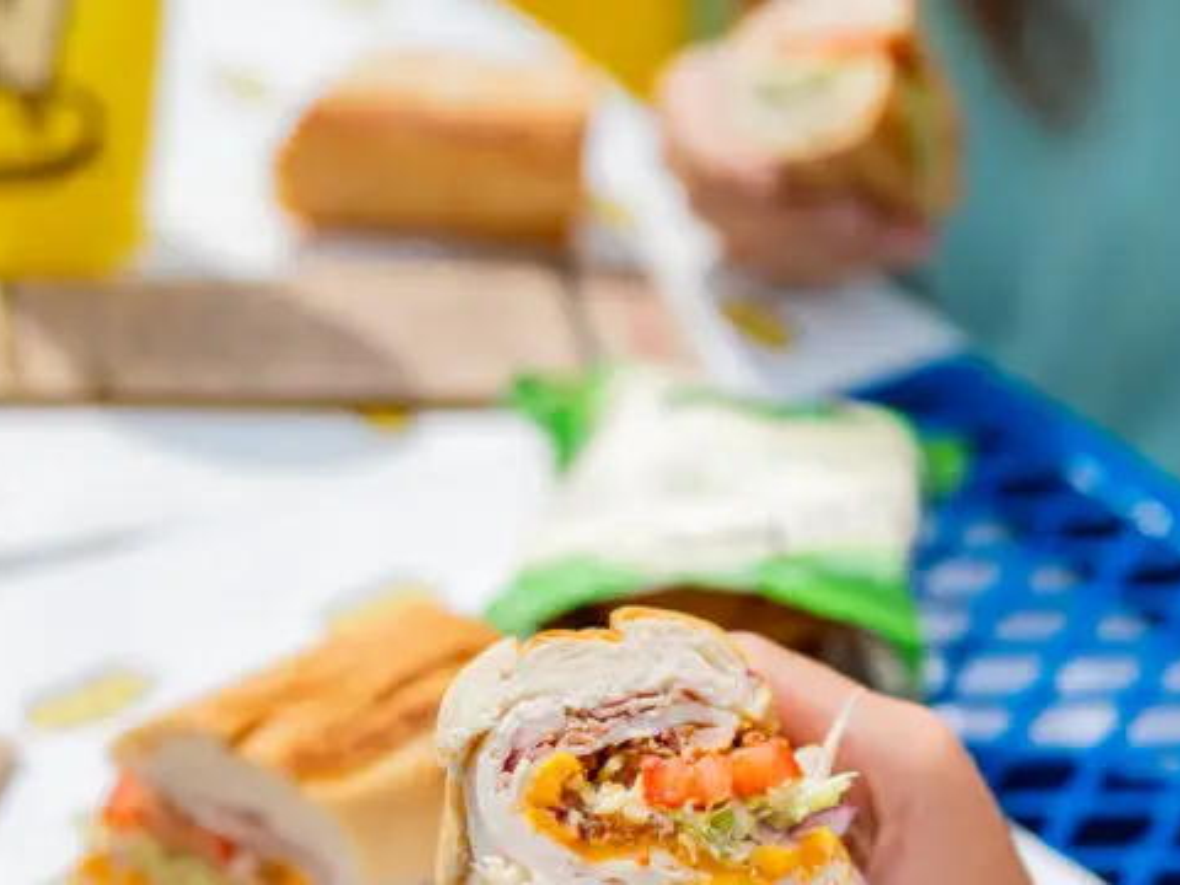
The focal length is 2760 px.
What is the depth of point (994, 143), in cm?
133.4
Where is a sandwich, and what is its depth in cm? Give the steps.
Pixel: (443, 148)
Endpoints: (279, 158), (583, 141)
Apparent size = √((583 - 279)² + (158 - 141)²) = 304 px
Physical size ≈ 14.0 cm
Distance = focal length × physical size / apparent size = 2760 × 14.0 / 304 = 127.1 cm
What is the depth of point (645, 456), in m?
1.049
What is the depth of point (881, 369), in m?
1.230
